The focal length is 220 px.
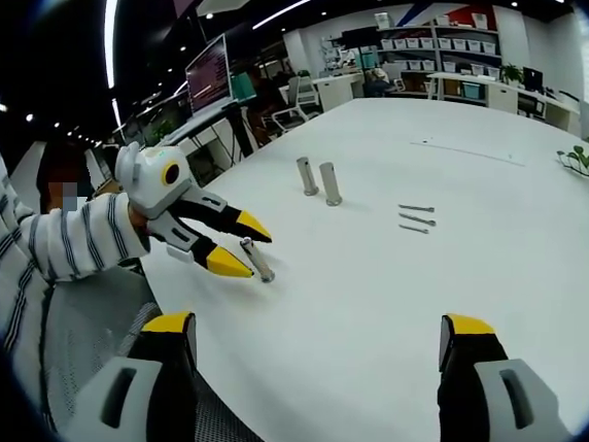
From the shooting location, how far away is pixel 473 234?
20.5cm

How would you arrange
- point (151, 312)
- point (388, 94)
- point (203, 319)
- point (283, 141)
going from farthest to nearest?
point (388, 94) → point (283, 141) → point (151, 312) → point (203, 319)

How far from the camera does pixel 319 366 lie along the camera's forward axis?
6.31 inches

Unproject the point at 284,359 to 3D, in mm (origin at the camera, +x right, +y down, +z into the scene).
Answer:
(-11, 128, 174)

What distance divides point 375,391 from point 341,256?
0.519ft

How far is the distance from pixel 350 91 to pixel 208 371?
3.801 m

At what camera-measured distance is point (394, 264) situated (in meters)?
0.219

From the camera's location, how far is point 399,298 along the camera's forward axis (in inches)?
7.36

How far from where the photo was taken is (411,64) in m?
3.385

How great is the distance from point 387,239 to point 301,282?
0.382 ft

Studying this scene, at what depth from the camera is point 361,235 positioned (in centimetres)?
26.8

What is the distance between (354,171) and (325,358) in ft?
1.081

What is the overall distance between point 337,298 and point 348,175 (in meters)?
0.250

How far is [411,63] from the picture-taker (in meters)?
3.368

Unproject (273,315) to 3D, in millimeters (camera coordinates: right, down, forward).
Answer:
(-23, 100, 216)

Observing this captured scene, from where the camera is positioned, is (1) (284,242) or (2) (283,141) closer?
(1) (284,242)

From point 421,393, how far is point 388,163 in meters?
0.385

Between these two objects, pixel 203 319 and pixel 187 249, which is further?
pixel 203 319

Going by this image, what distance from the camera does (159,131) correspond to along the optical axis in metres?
2.459

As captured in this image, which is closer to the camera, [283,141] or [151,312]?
[151,312]

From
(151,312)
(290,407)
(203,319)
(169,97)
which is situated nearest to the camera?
(290,407)

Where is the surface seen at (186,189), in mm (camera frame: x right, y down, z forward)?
(-134, -39, 247)

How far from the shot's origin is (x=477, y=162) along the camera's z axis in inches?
12.21
